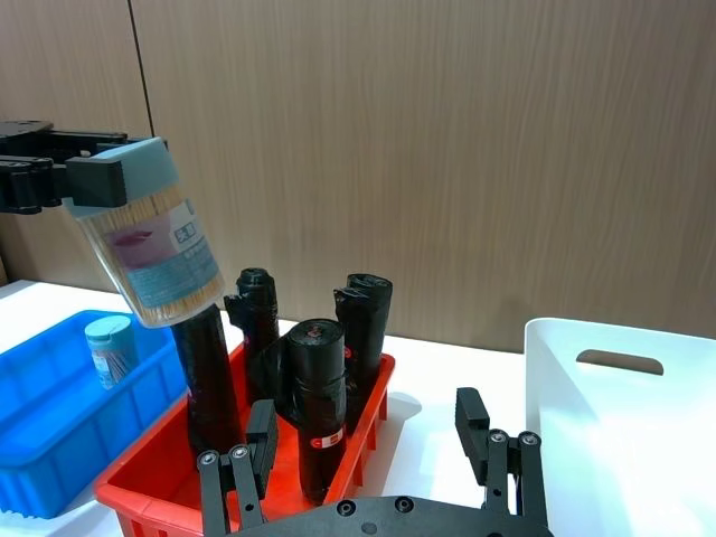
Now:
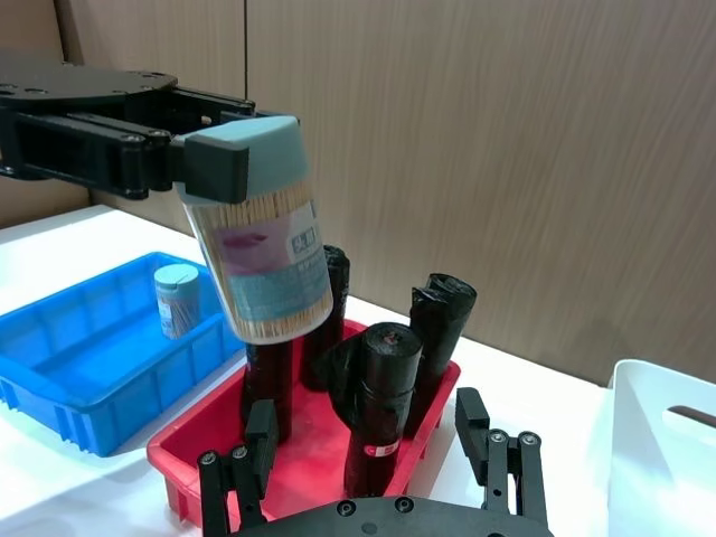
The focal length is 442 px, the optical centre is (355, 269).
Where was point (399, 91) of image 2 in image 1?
[298, 121]
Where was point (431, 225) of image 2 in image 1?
[350, 238]
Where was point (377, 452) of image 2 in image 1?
[323, 443]
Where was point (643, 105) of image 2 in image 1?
[503, 102]
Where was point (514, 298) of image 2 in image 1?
[437, 290]
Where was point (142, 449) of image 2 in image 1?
[93, 501]
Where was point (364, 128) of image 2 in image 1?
[272, 159]
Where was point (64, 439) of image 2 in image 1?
[5, 511]
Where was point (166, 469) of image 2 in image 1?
[117, 503]
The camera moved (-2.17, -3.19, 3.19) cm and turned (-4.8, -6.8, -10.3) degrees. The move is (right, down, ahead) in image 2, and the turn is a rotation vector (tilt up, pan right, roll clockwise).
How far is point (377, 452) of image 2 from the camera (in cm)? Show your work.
Match in image 1: (323, 443)
Lens distortion: small
Corrected for the turn = (323, 443) rotated by (4.8, 6.8, 10.3) degrees = (349, 397)
Disparity in y = 397 - 452 = -55 px
Pixels from centre = 397 - 269 = 128 px
Depth = (focal length * move down - pixels from centre * move ahead) / disparity = (442 * (-3.19) - 128 * 3.19) / (-55) = (-1409.98 - 408.32) / (-55) = -1818.3 / (-55) = 33.1 cm
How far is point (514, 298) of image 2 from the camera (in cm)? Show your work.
Match in image 1: (437, 290)
Lens distortion: small
Corrected for the turn = (437, 290) rotated by (4.8, 6.8, 10.3) degrees = (490, 273)
Disparity in y = 273 - 298 = -25 px
Pixels from centre = 273 - 269 = 4 px
Depth = (focal length * move down - pixels from centre * move ahead) / disparity = (442 * (-3.19) - 4 * 3.19) / (-25) = (-1409.98 - 12.76) / (-25) = -1422.74 / (-25) = 56.9 cm
